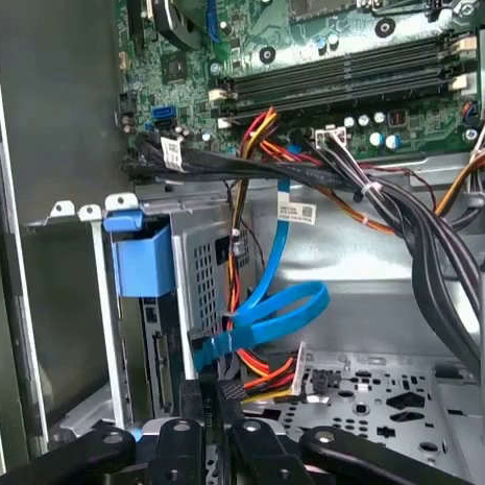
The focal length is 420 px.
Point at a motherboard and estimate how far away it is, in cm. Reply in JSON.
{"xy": [367, 63], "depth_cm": 25.7}
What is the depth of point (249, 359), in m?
0.232
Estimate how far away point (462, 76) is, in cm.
22.8
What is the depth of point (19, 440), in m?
0.212
